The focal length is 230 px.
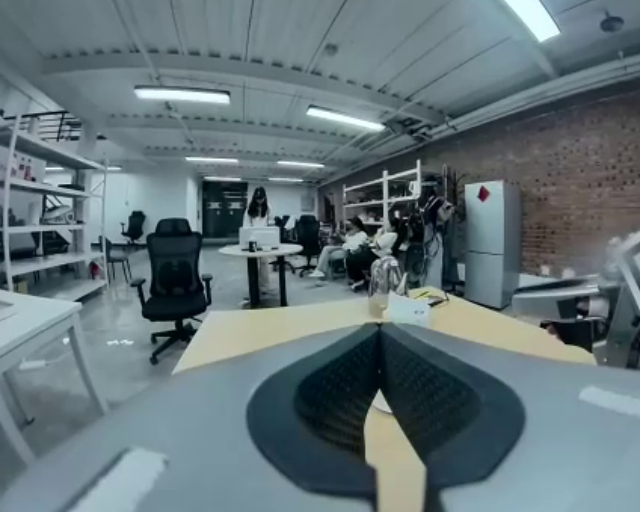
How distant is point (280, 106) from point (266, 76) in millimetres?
1092

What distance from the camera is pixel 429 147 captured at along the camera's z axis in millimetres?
3339

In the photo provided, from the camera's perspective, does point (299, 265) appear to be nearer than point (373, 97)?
No

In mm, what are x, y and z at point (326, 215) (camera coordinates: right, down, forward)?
(148, -985, 5496)

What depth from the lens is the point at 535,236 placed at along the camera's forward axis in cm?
192.4

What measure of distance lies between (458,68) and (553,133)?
1.378 m

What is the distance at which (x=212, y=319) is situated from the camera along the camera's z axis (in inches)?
31.94

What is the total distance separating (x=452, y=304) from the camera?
80.4cm

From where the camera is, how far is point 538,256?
1.918m

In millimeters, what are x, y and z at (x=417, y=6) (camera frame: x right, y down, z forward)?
(667, -1989, 1045)

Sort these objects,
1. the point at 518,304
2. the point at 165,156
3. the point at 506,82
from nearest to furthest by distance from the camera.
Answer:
the point at 518,304 → the point at 506,82 → the point at 165,156

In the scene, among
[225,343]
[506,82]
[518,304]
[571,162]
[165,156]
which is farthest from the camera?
[165,156]

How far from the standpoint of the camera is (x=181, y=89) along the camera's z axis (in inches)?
78.82

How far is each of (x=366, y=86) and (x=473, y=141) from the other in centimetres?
175.9

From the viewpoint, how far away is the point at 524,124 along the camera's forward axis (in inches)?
69.03

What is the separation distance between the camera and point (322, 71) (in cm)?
216.2

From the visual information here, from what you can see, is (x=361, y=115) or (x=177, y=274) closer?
(x=177, y=274)

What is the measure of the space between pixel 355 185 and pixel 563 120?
4398mm

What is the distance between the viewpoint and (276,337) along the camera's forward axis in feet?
2.288

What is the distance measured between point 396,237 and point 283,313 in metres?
2.327

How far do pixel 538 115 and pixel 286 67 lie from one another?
309.9 centimetres

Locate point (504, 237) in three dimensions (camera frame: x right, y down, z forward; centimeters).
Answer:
(194.5, -13.0, 191.3)

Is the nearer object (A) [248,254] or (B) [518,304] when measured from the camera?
(B) [518,304]
